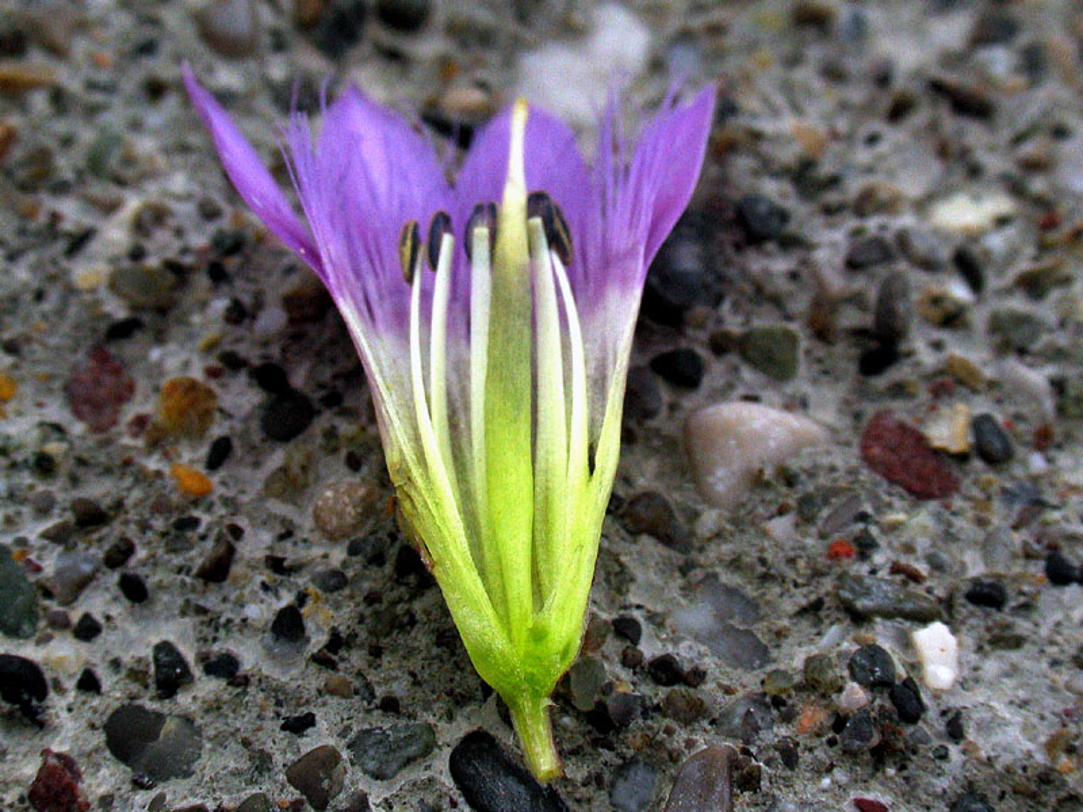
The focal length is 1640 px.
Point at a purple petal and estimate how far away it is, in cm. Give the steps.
Position in the image: (249, 173)
Edges: (182, 68), (317, 271)
Span in pixels = √((317 - 182)² + (271 - 68)²) = 244 px
Physical span ≈ 1.1 cm
Distance = focal length · physical span / span in pixels = 1640 · 1.1 / 244 = 7.4 cm
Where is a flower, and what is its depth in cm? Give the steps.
Position in the image: (488, 341)
Edges: (406, 119), (558, 769)
Span in pixels = √((558 - 406)² + (769 - 119)²) = 668 px
Physical span ≈ 3.0 cm
Distance = focal length · physical span / span in pixels = 1640 · 3.0 / 668 = 7.4 cm
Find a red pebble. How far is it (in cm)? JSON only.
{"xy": [906, 458], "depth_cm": 7.8}
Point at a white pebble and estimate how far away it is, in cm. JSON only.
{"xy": [742, 445], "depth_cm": 7.7}
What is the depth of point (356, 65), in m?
0.092
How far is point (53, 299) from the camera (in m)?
0.082
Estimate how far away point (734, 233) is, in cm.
8.6
